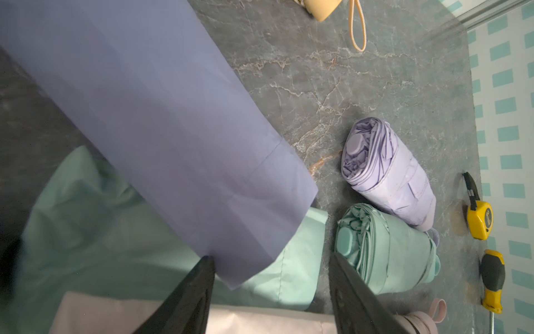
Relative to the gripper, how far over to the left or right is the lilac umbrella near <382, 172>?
right by 10.3 cm

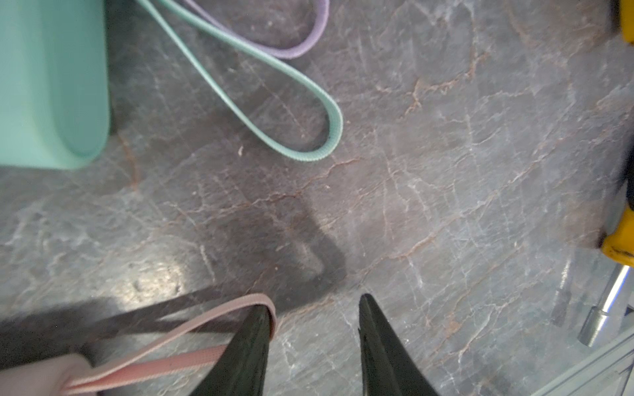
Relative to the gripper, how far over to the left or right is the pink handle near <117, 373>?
left by 7.5 cm

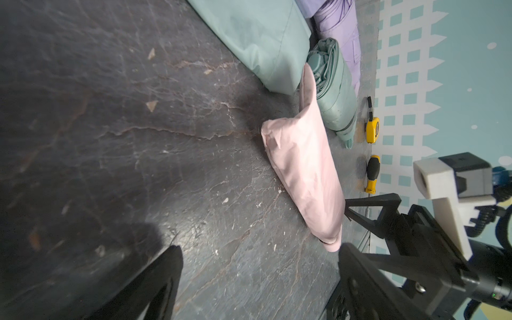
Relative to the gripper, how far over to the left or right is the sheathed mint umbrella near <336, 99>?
right by 9.0 cm

